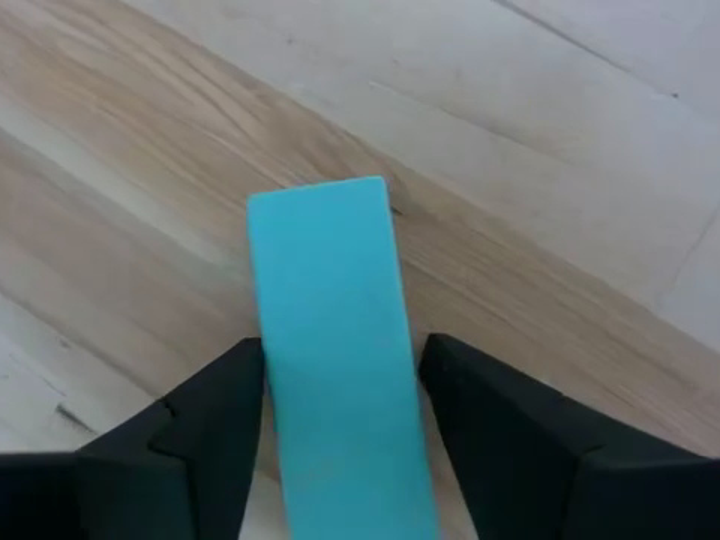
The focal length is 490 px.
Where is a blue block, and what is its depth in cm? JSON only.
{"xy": [359, 494], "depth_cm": 9.5}
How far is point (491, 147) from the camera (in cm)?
10.4
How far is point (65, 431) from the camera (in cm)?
11.0
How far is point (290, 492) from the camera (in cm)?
9.5
